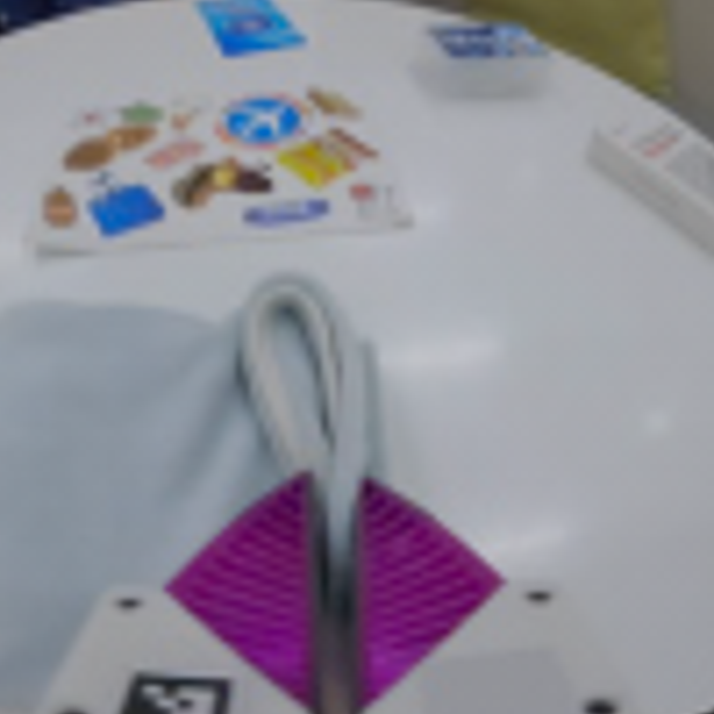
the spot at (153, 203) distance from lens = 34.0 cm.
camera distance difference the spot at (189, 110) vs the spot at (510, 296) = 8.0 cm.
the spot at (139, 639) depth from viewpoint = 9.4 cm.
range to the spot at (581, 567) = 23.4 cm.
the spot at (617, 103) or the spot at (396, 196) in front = The spot at (396, 196).
